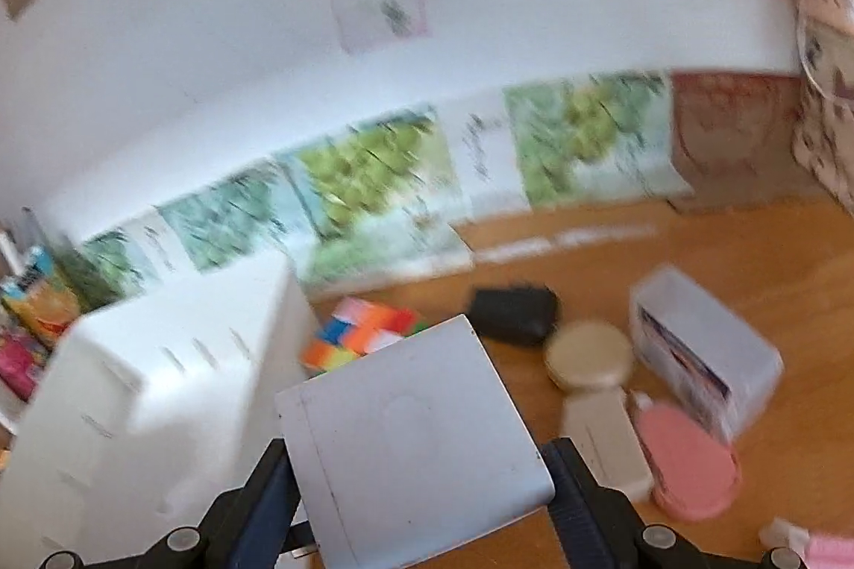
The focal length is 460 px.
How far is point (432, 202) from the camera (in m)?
0.45
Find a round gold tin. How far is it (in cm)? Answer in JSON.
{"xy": [588, 356], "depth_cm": 26.5}
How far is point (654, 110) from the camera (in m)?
0.36
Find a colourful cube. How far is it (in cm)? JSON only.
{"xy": [359, 333], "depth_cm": 27.1}
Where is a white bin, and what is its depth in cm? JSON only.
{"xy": [155, 434], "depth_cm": 33.6}
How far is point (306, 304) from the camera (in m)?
0.30
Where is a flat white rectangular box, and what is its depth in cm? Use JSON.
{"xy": [416, 448], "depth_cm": 10.4}
